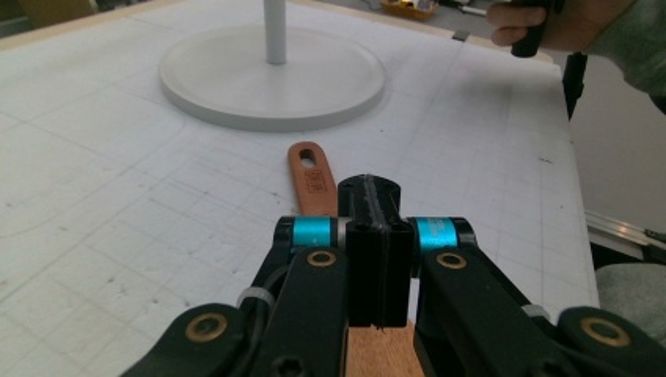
Q: For the spot at (x=580, y=168) and the handle at (x=310, y=176), which is farther from the camera?
A: spot at (x=580, y=168)
Q: From the viewpoint of this shot, is the blade at (x=377, y=354) under 10 in away? Answer yes or no.
A: yes
Q: Which of the spot at (x=211, y=288) and the spot at (x=46, y=91) is the camera farther from?
A: spot at (x=46, y=91)
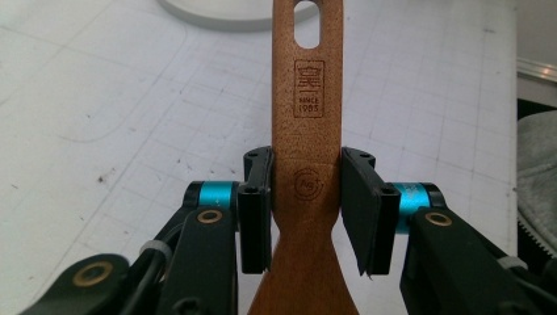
Q: For the spot at (x=443, y=25) and the spot at (x=55, y=269), which is farther from the camera?
A: spot at (x=443, y=25)
Q: From the viewpoint of this shot, is the spatula at (x=306, y=79) under 2 in away? Answer yes or no.
A: no
